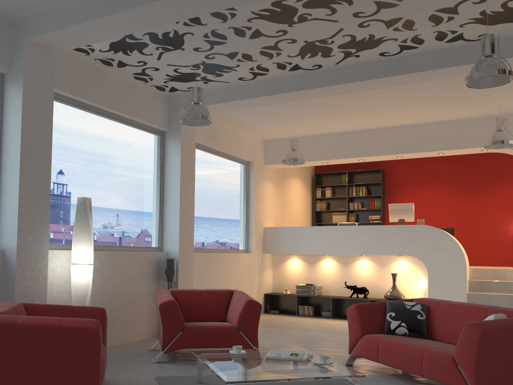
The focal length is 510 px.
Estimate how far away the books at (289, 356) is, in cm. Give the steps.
Edge pixels: (266, 354), (312, 356)
Physical span ≈ 39.9 cm
Span in the image = √((312 - 266)² + (356 - 354)²) = 46 px
Distance = focal length × physical span / span in the image = 510 × 39.9 / 46 = 442.4 cm
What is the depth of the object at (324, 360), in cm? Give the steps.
Edge pixels: (312, 361), (334, 361)
Physical span ≈ 18.2 cm
Span in the image = 334 - 312 = 22 px
Distance = focal length × physical span / span in the image = 510 × 18.2 / 22 = 421.9 cm
